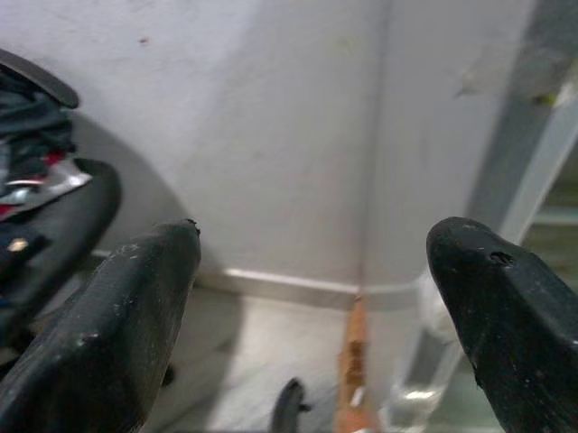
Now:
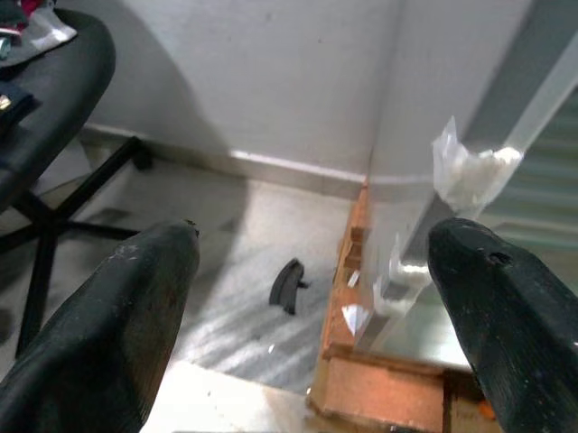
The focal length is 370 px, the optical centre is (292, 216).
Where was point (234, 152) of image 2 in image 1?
[228, 271]
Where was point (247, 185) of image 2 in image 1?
[242, 301]
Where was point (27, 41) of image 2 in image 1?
[46, 188]
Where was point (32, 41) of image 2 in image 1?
[51, 188]
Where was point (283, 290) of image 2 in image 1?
[284, 416]
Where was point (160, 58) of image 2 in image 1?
[161, 190]
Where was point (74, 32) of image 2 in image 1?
[88, 177]
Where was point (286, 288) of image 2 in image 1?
[287, 412]
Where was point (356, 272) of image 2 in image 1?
[359, 389]
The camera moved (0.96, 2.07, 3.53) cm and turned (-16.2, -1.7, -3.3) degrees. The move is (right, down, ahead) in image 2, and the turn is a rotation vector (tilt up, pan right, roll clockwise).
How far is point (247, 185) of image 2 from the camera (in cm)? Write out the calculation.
Match in image 1: (242, 301)
Lens distortion: small
Corrected for the turn = (242, 301) rotated by (16.2, 1.7, 3.3) degrees = (253, 192)
Parallax in y = 192 - 185 = 7 px, too small to triangulate
Depth ≈ 98.1 cm
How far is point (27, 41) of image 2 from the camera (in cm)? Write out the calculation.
Match in image 1: (46, 188)
Lens distortion: small
Corrected for the turn = (46, 188) rotated by (16.2, 1.7, 3.3) degrees = (50, 64)
Parallax in x = 50 - 27 = 23 px
Pixels from centre = 50 - 292 = -242 px
Depth = (focal length * move right - pixels from centre * move ahead) / parallax = (370 * 0.96 - (-242) * 3.53) / 23 = (355.2 - (-854.26)) / 23 = 1209.46 / 23 = 52.6 cm
